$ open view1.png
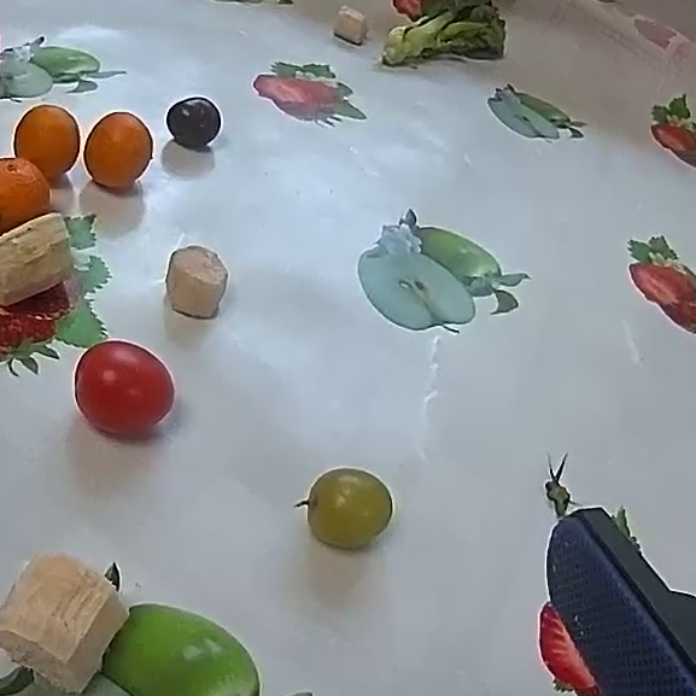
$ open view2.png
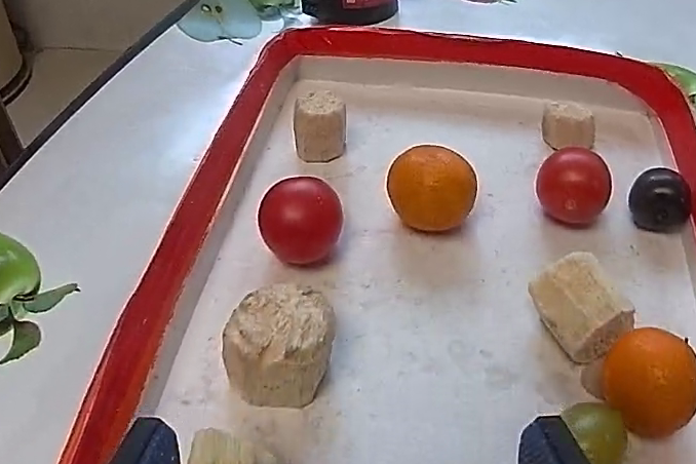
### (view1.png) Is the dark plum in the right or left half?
left

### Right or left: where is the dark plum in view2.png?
right

